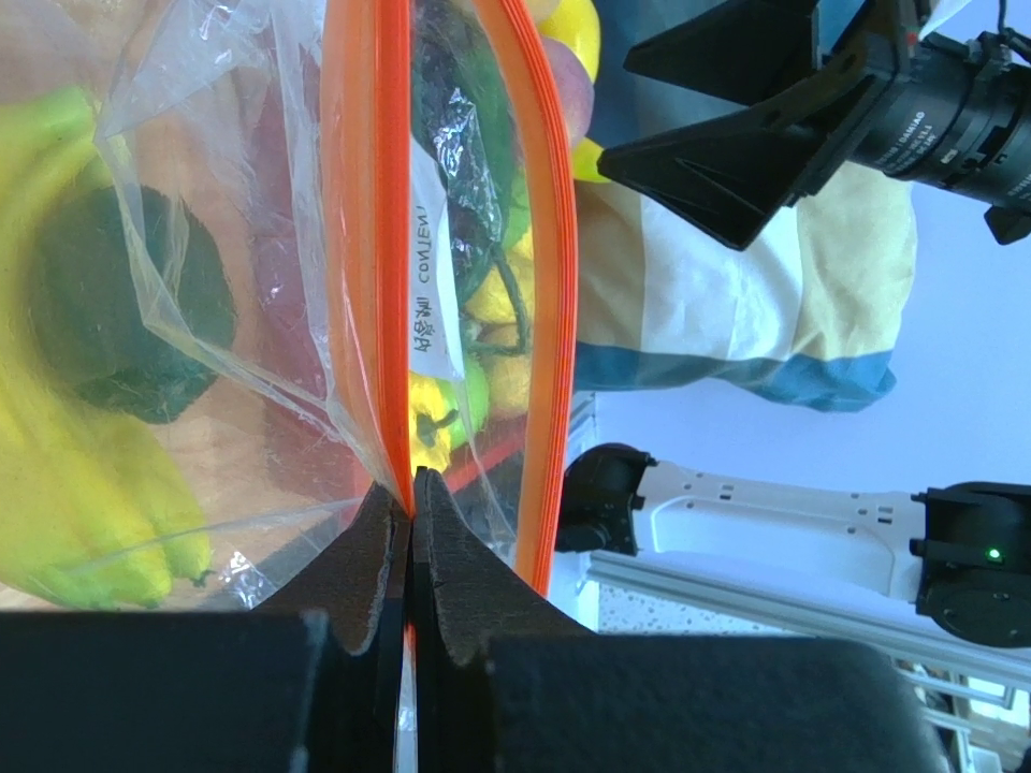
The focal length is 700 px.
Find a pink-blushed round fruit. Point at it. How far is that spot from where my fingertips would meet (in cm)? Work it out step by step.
Where the fingertips would meet: at (411, 482), depth ≈ 14.9 cm
Pink-blushed round fruit: at (579, 98), depth ≈ 40.7 cm
Forward = object depth − fingertip depth = 40.7 − 14.9 = 25.8 cm
Right of the fingertips ≈ 9.7 cm
Down from the fingertips ≈ -19.2 cm
Total distance = √(forward² + right² + down²) = √(25.8² + 9.7² + (-19.2)²) = 33.6 cm
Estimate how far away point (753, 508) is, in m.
0.522
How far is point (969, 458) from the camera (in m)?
0.711
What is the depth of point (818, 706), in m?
0.031
